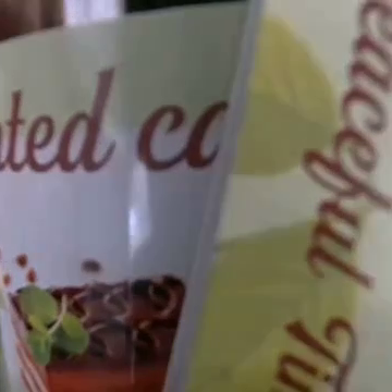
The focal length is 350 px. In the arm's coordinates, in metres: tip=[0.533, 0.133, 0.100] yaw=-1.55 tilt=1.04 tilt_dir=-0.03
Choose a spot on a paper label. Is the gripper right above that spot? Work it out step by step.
Paper label: at (128, 218)
Where the gripper would land: (160, 349)
Error right in the image ≈ -0.020 m
Error up in the image ≈ -0.027 m (as if seen from straight overhead; perspective puts the point's pixel above the landing spot)
Image right, in the arm's axes = (cos(yaw), sin(yaw)) = (cos(-1.55), sin(-1.55)) = (0.021, -1.000)
Image up, in the arm's axes = (-sin(yaw), cos(yaw)) = (1.000, 0.021)
Move = error right × image right + error up × image up = -0.020 × (0.021, -1.000) + (-0.027) × (1.000, 0.021) = (-0.027, 0.019) m
Goal = tip + move = (0.533, 0.133) + (-0.027, 0.019) = (0.506, 0.152) m
Distance to move = √((-0.027)² + 0.019²) = 0.033 m
Lined up (within 0.02 m)? 0.033 ≥ 0.02, so no
